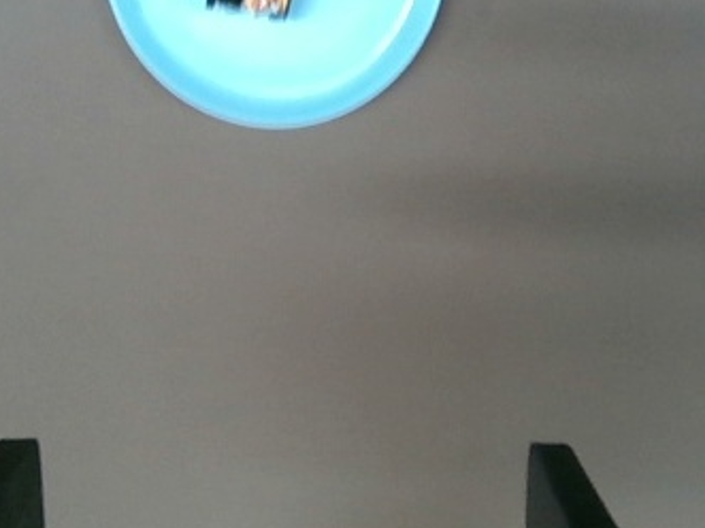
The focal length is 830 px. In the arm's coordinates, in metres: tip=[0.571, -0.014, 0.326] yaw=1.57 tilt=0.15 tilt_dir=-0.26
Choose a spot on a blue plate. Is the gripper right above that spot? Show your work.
Blue plate: at (375, 15)
Where the gripper would land: (340, 154)
Gap right in the picture ≈ 0.022 m
Gap up in the picture ≈ 0.080 m
Picture right, in the arm's axes = (cos(yaw), sin(yaw)) = (cos(1.57), sin(1.57)) = (0.001, 1.000)
Picture up, in the arm's axes = (-sin(yaw), cos(yaw)) = (-1.000, 0.001)
Move = gap right × picture right + gap up × picture up = 0.022 × (0.001, 1.000) + 0.080 × (-1.000, 0.001) = (-0.080, 0.022) m
Target = tip + move = (0.571, -0.014) + (-0.080, 0.022) = (0.491, 0.008) m
Distance to move = √((-0.080)² + 0.022²) = 0.083 m
Lined up (within 0.02 m)? 0.083 ≥ 0.02, so no
